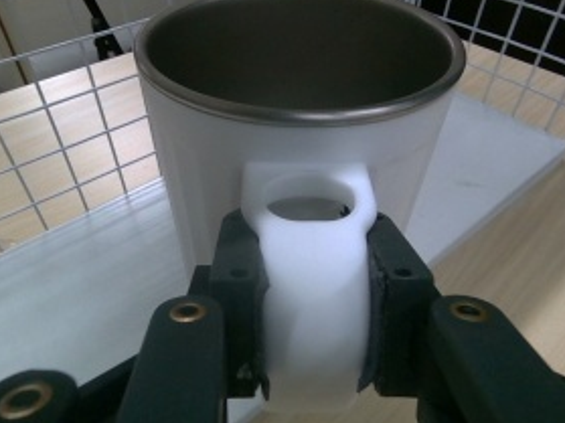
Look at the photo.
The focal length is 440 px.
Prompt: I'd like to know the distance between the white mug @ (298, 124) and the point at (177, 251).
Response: Approximately 16.1 cm.

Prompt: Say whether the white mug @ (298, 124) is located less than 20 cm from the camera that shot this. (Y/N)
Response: Y.

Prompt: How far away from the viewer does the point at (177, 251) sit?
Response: 23.7 cm.

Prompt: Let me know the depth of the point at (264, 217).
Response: Looks like 9.1 cm.

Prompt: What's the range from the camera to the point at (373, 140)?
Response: 9.9 cm from the camera.

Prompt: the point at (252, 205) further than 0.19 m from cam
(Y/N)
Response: N.

